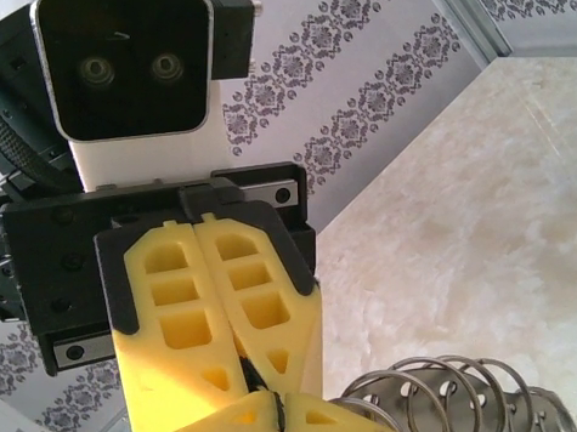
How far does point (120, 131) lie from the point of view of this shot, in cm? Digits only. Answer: 14.5
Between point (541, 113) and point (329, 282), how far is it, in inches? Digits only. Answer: 12.7
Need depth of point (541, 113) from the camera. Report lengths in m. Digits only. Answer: 0.550
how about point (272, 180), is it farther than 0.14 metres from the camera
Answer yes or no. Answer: yes
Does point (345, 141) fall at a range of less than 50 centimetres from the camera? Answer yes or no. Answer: no
